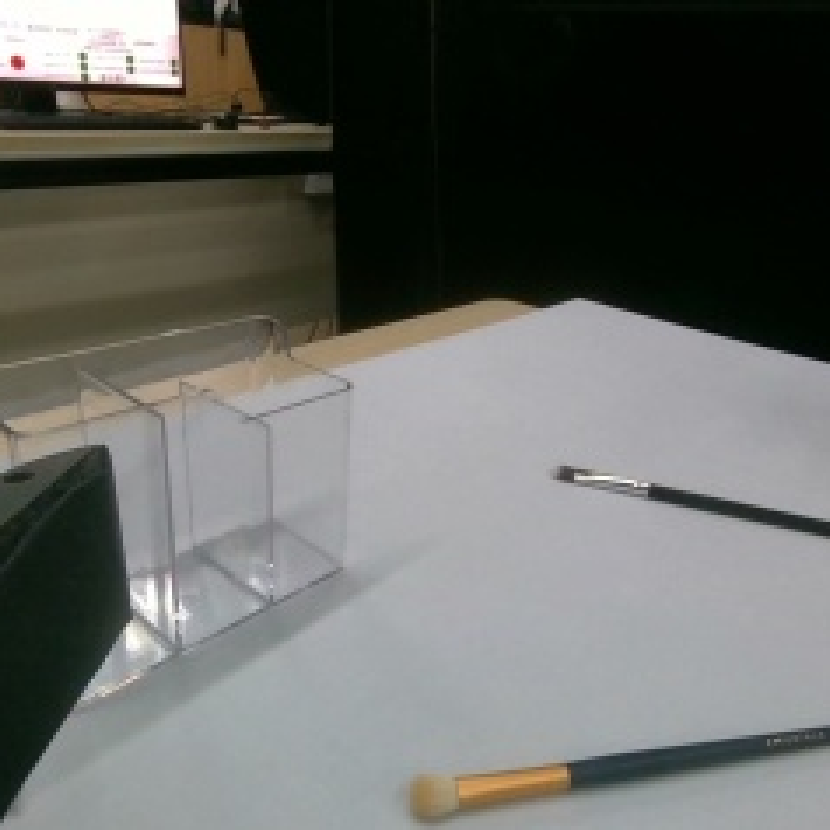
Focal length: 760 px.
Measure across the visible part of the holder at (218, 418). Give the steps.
True span: about 11.5 cm
Edges: (110, 344), (255, 612)
Apparent span = sqrt((255 - 110)^2 + (612 - 344)^2) = 305 px
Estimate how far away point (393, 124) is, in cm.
150.6
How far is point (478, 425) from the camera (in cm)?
48.3
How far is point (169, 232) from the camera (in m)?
1.68
